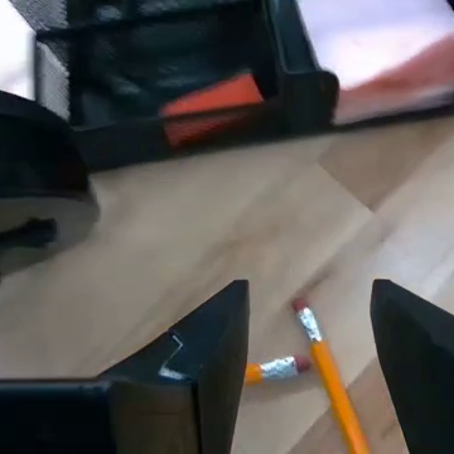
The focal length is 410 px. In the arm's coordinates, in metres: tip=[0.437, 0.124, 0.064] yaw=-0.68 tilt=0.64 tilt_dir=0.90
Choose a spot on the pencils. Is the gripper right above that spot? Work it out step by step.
Pencils: at (328, 377)
Going straight down, the gripper lands at: (306, 322)
Error right in the image ≈ 0.009 m
Error up in the image ≈ -0.022 m
Image right, in the arm's axes = (cos(yaw), sin(yaw)) = (cos(-0.68), sin(-0.68)) = (0.778, -0.629)
Image up, in the arm's axes = (-sin(yaw), cos(yaw)) = (0.629, 0.778)
Move = error right · image right + error up · image up = 0.009 · (0.778, -0.629) + (-0.022) · (0.629, 0.778) = (-0.007, -0.023) m
New position = tip + move = (0.437, 0.124) + (-0.007, -0.023) = (0.430, 0.101) m
Distance to move = √((-0.007)² + (-0.023)²) = 0.024 m
Lined up (within 0.02 m)? 0.024 ≥ 0.02, so no
